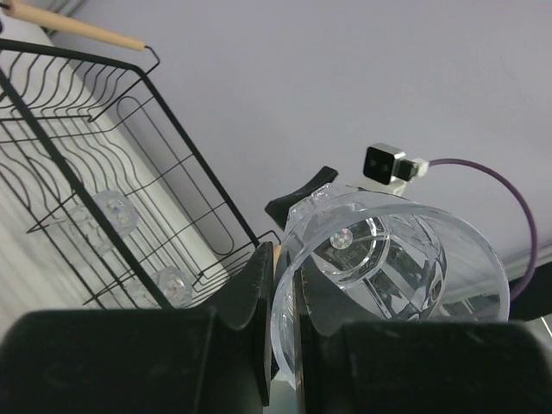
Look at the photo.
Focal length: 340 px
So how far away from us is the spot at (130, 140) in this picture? 73.5 centimetres
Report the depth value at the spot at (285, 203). 36.8 centimetres
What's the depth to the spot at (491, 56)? 63.2 centimetres
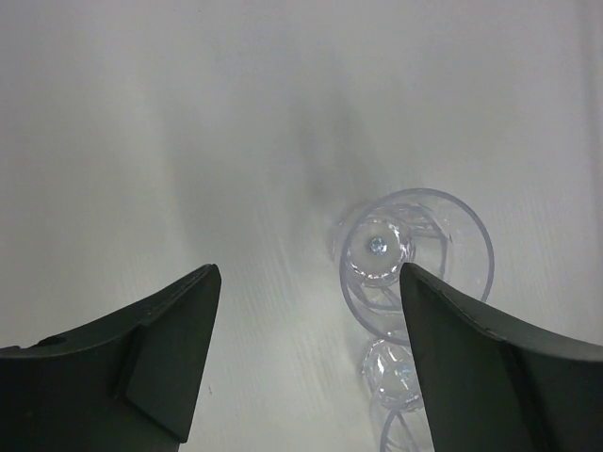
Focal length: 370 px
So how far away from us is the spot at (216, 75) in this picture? 26.1 centimetres
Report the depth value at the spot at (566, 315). 29.4 centimetres
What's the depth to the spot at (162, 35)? 25.7 centimetres
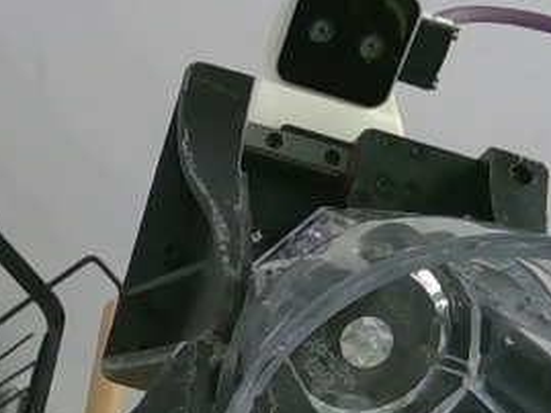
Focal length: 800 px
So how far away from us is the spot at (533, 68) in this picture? 62.4 centimetres
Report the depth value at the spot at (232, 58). 59.5 centimetres
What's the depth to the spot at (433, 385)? 15.4 centimetres
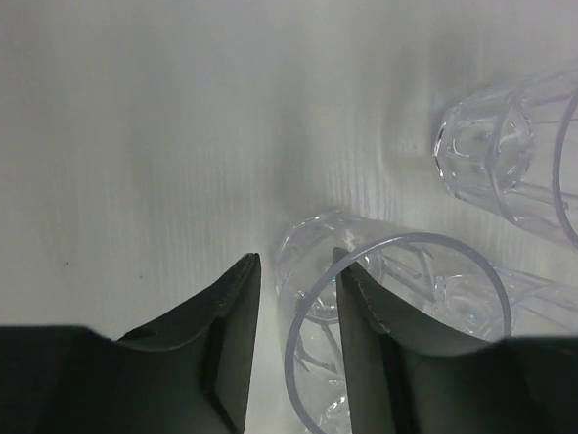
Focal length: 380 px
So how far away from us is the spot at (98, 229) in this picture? 18.6 centimetres
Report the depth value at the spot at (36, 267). 18.4 centimetres
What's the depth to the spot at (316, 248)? 20.7 centimetres
